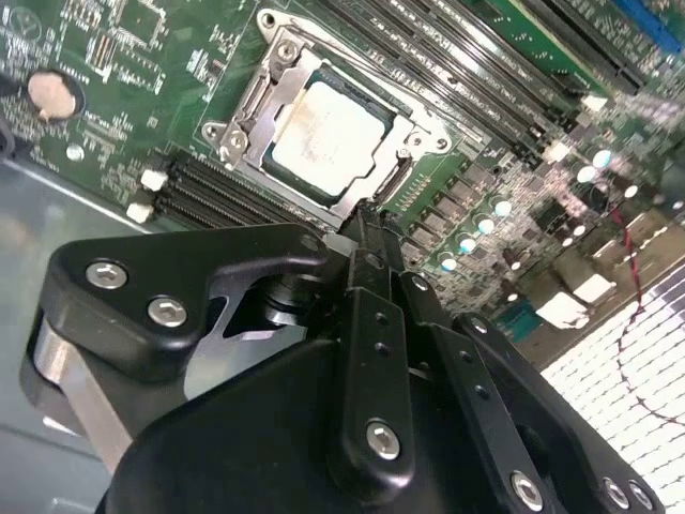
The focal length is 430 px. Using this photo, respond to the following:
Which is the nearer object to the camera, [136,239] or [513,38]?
[136,239]

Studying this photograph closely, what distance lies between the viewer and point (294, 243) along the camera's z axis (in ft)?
0.35

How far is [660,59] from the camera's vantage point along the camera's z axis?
181mm

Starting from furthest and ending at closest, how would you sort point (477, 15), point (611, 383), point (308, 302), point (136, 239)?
point (611, 383), point (477, 15), point (308, 302), point (136, 239)

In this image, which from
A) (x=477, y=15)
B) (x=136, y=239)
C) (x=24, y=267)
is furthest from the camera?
(x=24, y=267)

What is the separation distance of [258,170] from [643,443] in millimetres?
249

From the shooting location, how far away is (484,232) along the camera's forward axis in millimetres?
219

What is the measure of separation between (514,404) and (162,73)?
0.616ft

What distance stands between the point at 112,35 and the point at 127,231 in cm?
9.1

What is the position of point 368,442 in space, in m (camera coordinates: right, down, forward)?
(0.004, 0.027, 0.061)

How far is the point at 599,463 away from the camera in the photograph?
0.08 metres

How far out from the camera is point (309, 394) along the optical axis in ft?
0.24

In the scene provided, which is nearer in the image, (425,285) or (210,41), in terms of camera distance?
(425,285)

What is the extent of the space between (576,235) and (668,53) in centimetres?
8.6

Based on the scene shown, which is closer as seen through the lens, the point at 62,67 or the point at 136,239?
the point at 136,239

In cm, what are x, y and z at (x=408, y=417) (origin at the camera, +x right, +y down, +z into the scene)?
(1.1, 2.6, 6.9)

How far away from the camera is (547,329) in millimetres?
241

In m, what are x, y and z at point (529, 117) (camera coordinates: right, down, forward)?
(0.086, -0.063, 0.193)

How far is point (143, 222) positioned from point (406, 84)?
5.87 inches

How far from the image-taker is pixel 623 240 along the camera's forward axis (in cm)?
21.3

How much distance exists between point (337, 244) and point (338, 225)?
9.8cm

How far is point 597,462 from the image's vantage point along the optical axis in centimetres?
8.3

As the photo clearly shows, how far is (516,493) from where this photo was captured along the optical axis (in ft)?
0.21
